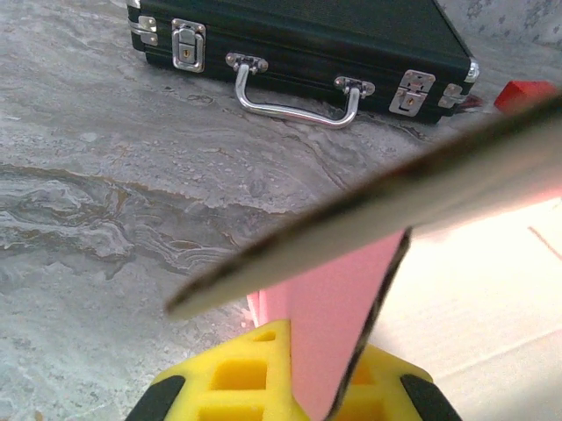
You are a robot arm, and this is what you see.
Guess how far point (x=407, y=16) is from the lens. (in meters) Around 0.337m.
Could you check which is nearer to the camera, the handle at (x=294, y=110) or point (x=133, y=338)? Point (x=133, y=338).
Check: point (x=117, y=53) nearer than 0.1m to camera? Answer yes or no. No.
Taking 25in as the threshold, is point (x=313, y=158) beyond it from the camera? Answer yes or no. No.
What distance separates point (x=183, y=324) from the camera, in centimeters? Around 16.8cm.
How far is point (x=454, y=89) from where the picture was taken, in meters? Around 0.296m.
